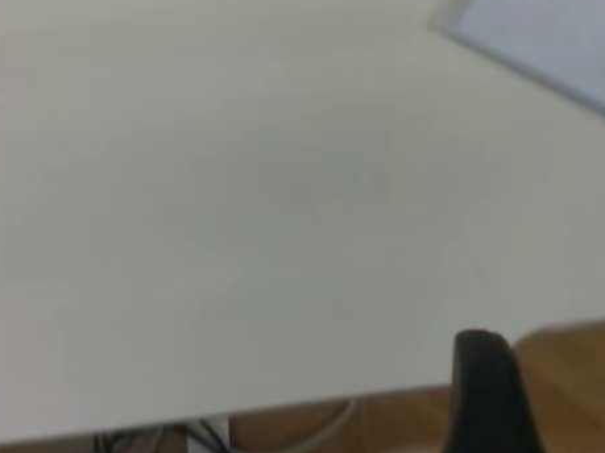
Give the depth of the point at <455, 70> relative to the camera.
Its depth is about 50.3 cm.
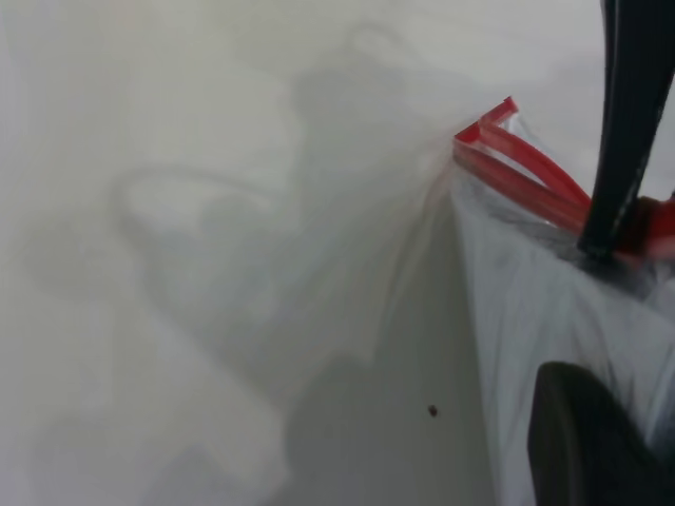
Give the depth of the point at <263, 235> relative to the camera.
Its depth is about 27.6 cm.
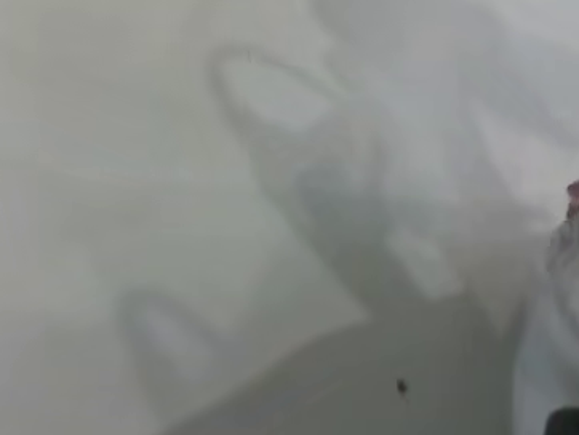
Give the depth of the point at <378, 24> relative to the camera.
Its depth is about 40.3 cm.
